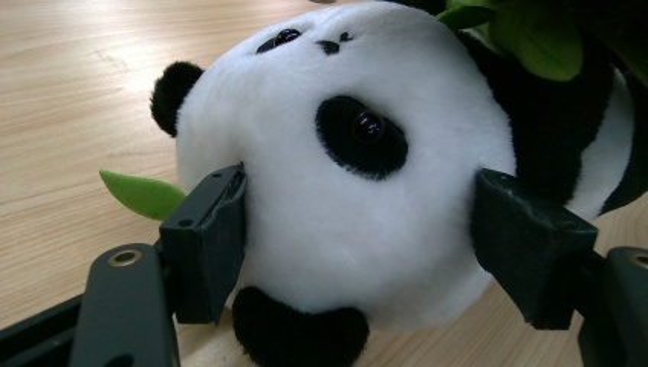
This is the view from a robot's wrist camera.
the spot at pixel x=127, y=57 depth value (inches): 9.5
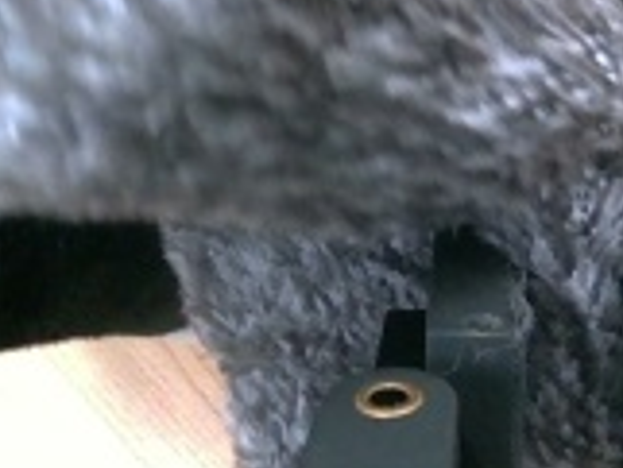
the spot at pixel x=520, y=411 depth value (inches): 3.1
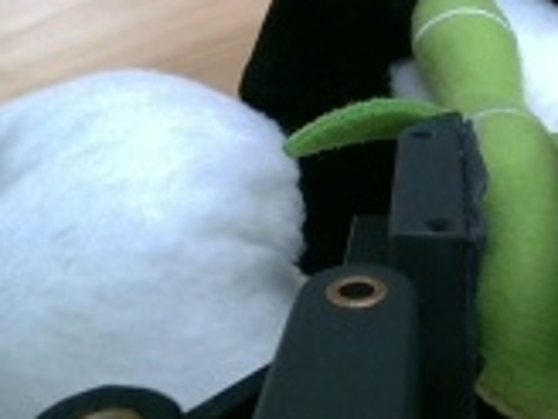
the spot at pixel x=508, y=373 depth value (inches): 3.6
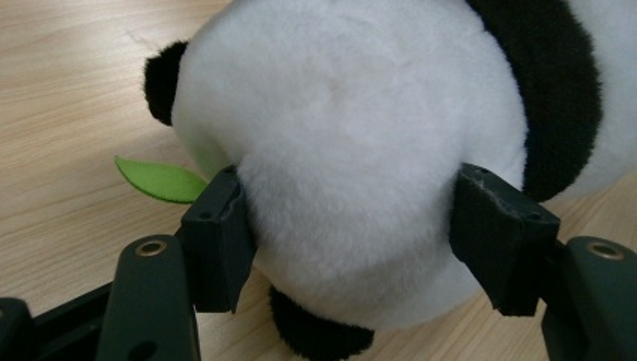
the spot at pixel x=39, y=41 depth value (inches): 7.9
